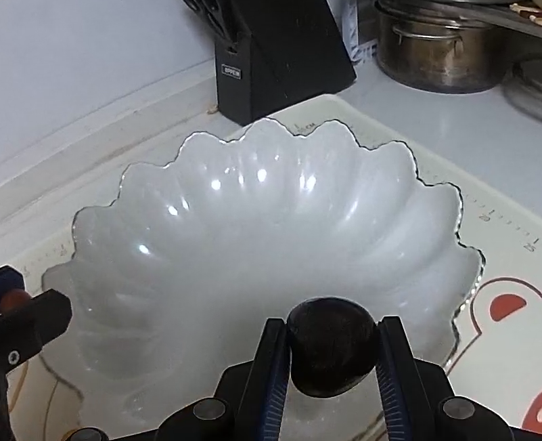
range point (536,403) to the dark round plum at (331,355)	19.4 centimeters
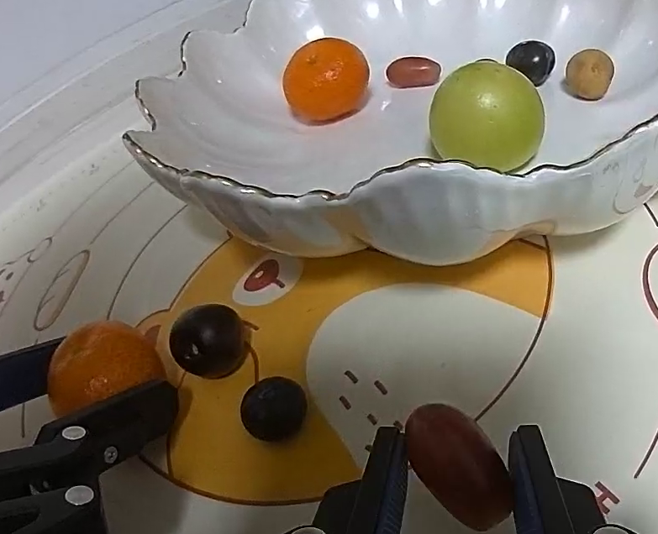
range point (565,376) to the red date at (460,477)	6.6 centimeters
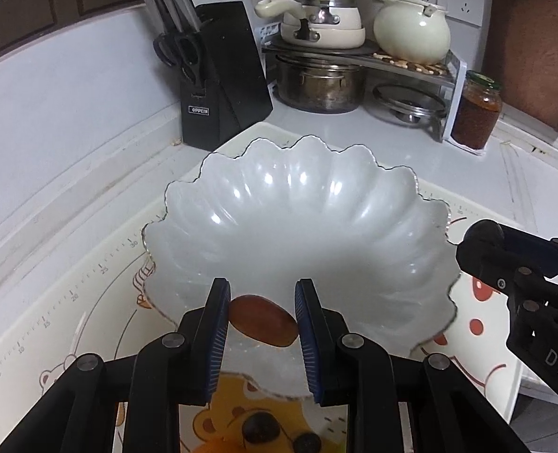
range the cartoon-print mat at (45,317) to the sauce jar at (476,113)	73.1 centimeters
